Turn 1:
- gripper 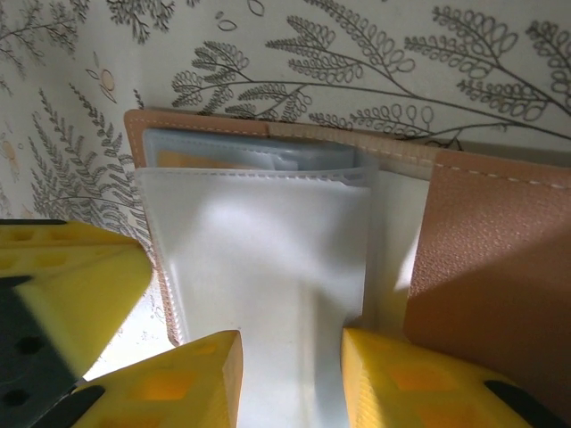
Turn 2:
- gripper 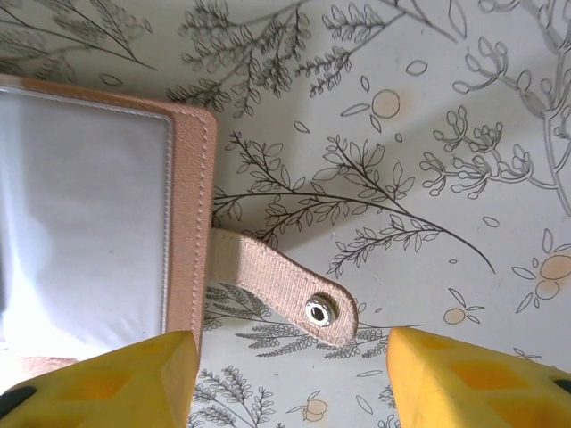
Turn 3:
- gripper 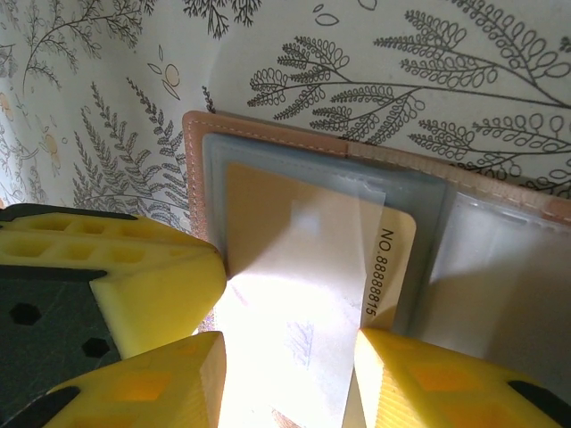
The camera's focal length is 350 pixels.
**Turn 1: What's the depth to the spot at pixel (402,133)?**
75 millimeters

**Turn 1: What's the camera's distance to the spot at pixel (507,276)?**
63 millimeters

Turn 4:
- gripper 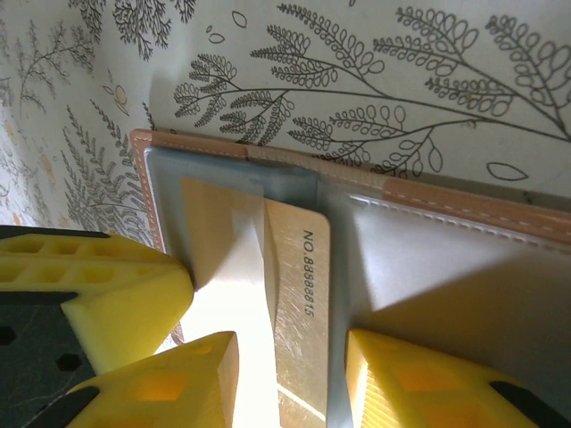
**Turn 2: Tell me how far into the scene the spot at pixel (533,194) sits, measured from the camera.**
123 millimeters

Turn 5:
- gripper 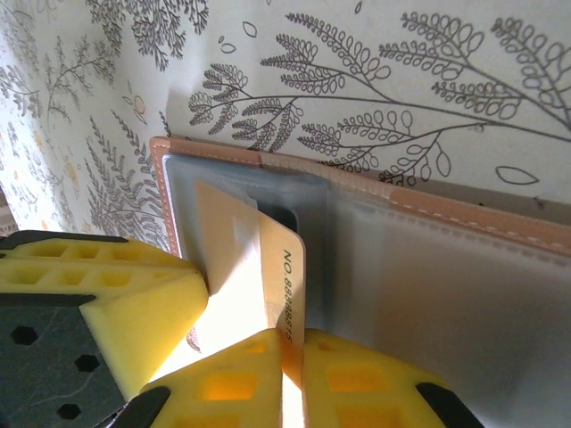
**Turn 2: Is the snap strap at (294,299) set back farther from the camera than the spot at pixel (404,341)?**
yep

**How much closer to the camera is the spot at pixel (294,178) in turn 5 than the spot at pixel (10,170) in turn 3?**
175 millimeters

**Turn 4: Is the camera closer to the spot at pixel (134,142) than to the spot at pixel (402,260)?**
nope

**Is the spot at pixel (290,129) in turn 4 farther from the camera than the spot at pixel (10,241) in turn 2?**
nope

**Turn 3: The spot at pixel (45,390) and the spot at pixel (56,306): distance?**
24 millimeters

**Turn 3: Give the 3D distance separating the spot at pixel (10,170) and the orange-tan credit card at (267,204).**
264 millimeters

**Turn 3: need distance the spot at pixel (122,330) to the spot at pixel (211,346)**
25 millimeters

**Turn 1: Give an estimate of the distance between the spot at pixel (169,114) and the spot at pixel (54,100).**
80 millimeters

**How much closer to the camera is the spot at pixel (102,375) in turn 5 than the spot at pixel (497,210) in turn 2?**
25 millimeters

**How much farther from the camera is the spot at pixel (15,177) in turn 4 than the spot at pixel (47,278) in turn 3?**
208 millimeters

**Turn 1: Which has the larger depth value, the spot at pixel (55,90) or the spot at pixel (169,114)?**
the spot at pixel (55,90)

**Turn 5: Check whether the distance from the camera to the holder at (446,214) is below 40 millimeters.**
nope

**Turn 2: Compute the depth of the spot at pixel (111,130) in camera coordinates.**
101 millimeters

